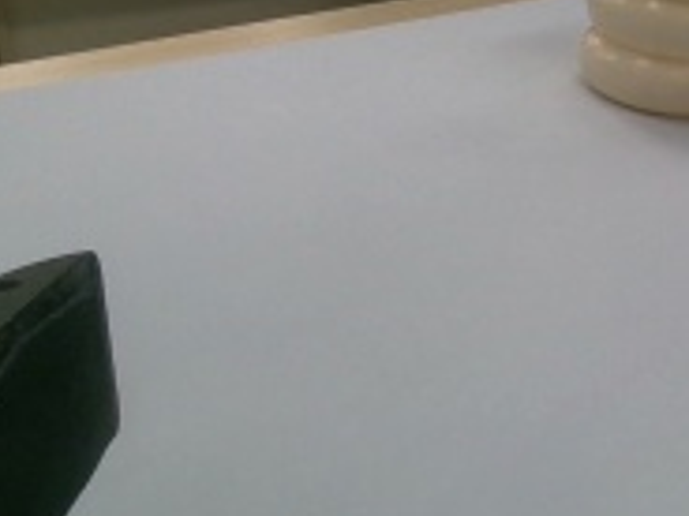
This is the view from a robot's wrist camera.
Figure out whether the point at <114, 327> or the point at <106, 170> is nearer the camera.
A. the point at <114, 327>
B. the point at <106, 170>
A. the point at <114, 327>
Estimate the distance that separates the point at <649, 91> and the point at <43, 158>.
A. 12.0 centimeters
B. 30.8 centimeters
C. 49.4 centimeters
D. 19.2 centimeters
B. 30.8 centimeters
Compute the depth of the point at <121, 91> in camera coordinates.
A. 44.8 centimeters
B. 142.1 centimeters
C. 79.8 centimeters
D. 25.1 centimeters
A. 44.8 centimeters
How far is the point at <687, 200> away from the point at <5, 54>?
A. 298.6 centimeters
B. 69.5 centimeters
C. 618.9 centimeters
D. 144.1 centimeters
D. 144.1 centimeters
